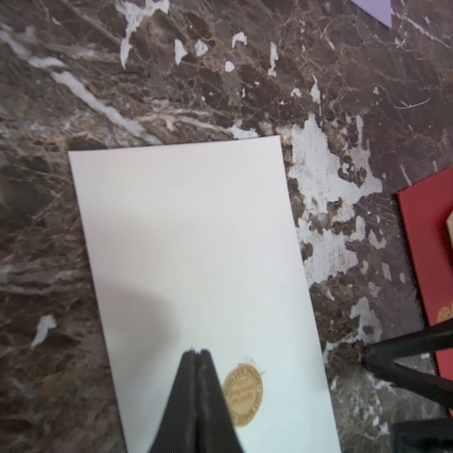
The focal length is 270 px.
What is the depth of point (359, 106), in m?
0.193
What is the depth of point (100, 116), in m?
0.109
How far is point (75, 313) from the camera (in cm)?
9.8
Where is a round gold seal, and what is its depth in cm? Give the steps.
Pixel: (241, 389)
Opposite edges: (236, 368), (252, 419)
Span in pixels = sqrt((252 - 236)^2 + (419 - 368)^2) = 53 px
True span: about 2.5 cm
Depth = focal length * true span / span in pixels = 270 * 2.5 / 53 = 12.7 cm
